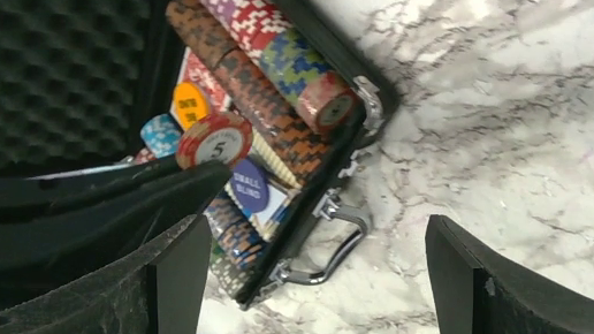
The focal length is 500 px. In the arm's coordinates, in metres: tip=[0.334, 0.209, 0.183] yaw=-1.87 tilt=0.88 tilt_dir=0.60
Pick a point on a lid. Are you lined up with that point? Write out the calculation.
Lid: at (10, 42)
Going straight down, the gripper lands at: (548, 113)
Gap right in the picture ~ -0.353 m
Gap up in the picture ~ 0.024 m
Picture right, in the arm's axes = (cos(yaw), sin(yaw)) = (cos(-1.87), sin(-1.87)) = (-0.295, -0.956)
Picture up, in the arm's axes = (-sin(yaw), cos(yaw)) = (0.956, -0.295)
Move = gap right * picture right + gap up * picture up = -0.353 * (-0.295, -0.956) + 0.024 * (0.956, -0.295) = (0.127, 0.330) m
New position = tip + move = (0.334, 0.209) + (0.127, 0.330) = (0.461, 0.539) m
Distance to move = sqrt(0.127**2 + 0.330**2) = 0.354 m
Lined up (within 0.02 m)? 0.354 >= 0.02, so no
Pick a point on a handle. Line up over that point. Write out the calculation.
Handle: at (333, 211)
Going straight down, the gripper lands at: (548, 113)
Gap right in the picture ~ -0.129 m
Gap up in the picture ~ -0.089 m
Picture right, in the arm's axes = (cos(yaw), sin(yaw)) = (cos(-1.87), sin(-1.87)) = (-0.295, -0.956)
Picture up, in the arm's axes = (-sin(yaw), cos(yaw)) = (0.956, -0.295)
Move = gap right * picture right + gap up * picture up = -0.129 * (-0.295, -0.956) + (-0.089) * (0.956, -0.295) = (-0.047, 0.150) m
New position = tip + move = (0.334, 0.209) + (-0.047, 0.150) = (0.287, 0.359) m
Distance to move = sqrt((-0.047)**2 + 0.150**2) = 0.157 m
Already lined up (within 0.02 m)? 0.157 >= 0.02, so no
